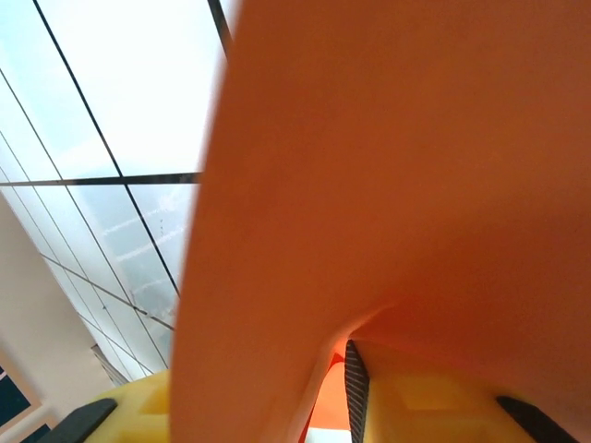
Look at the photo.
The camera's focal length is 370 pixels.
I want to know how far point [36, 220] is from the paper @ [416, 185].
A) 254 mm
B) 151 mm
C) 90 mm
D) 426 mm
=> D
I want to know how far point [250, 139] is from point [87, 105].
A) 245 mm
B) 113 mm
C) 52 mm
D) 531 mm
=> B
I want to know how far point [308, 133] is from point [125, 70].
A) 82 mm
B) 122 mm
C) 55 mm
=> A
I want to know how far point [281, 20] is from point [351, 345].
A) 73 mm
B) 52 mm
=> A
Which is the more distant of point [36, 220] and the paper @ [416, 185]?
A) the paper @ [416, 185]
B) point [36, 220]
=> B
